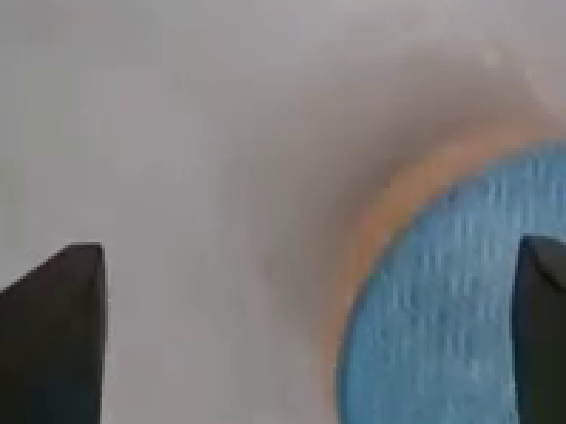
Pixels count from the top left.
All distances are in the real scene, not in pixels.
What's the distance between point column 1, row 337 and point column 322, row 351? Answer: ~23 cm
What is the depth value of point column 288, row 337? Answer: ~30 cm
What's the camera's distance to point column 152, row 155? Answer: ~27 cm
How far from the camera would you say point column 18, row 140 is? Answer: ~26 cm
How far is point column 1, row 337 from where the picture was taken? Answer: ~8 cm
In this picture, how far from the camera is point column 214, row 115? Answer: ~27 cm
